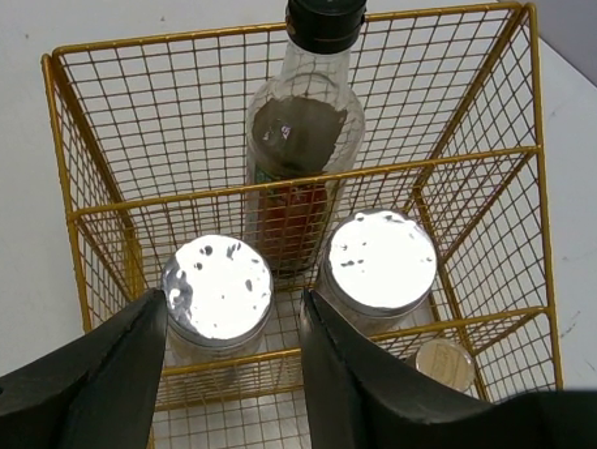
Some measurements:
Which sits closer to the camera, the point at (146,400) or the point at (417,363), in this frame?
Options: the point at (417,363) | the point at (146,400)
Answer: the point at (146,400)
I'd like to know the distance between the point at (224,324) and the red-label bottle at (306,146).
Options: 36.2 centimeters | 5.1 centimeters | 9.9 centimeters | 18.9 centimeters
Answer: 9.9 centimeters
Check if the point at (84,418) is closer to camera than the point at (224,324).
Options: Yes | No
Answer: Yes
